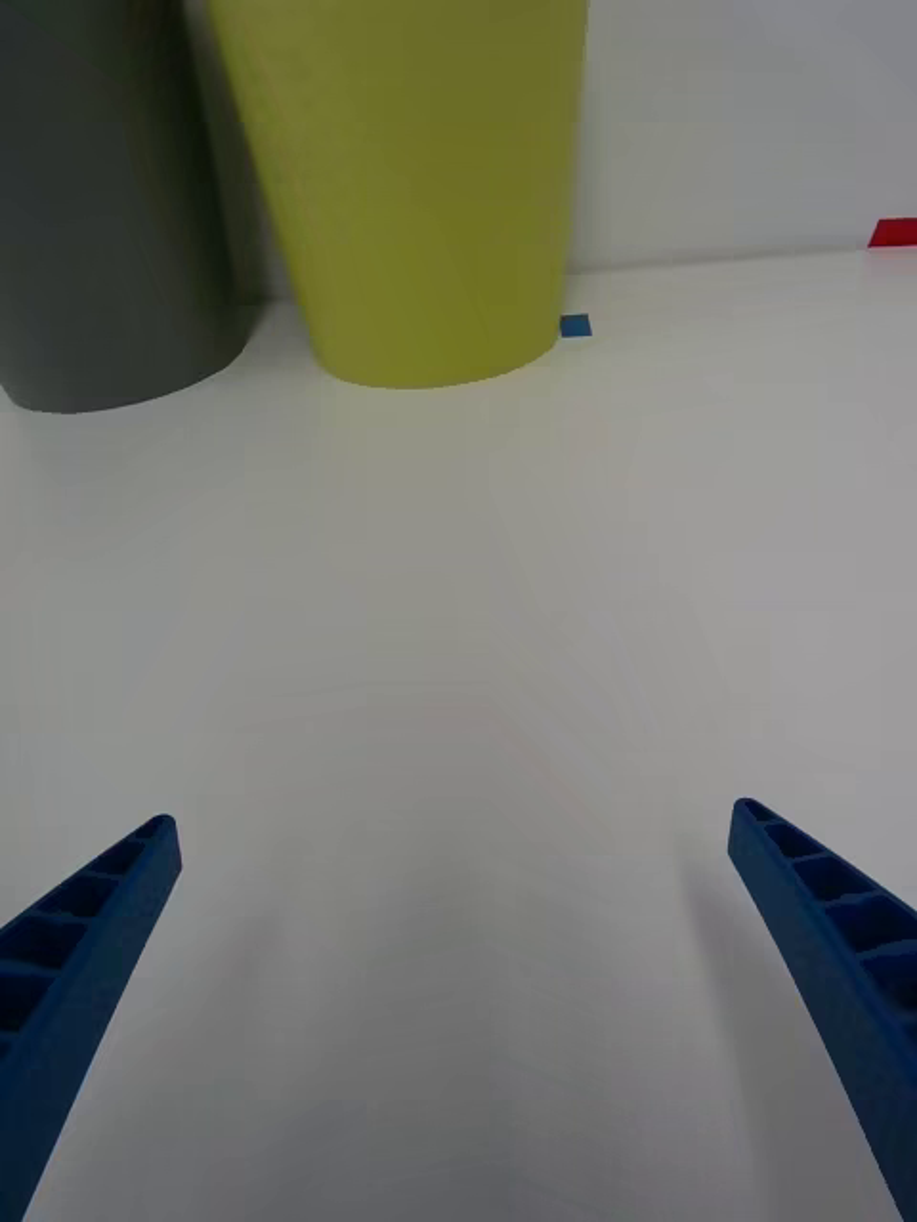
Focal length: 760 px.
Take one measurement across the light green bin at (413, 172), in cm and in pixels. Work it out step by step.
Actual size ≈ 16.5 cm
Edge pixels: (264, 194), (572, 194)
Size in pixels = 572 − 264 = 308 px
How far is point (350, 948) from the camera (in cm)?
18.1
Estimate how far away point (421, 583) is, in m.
0.288
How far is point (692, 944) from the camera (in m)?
0.175
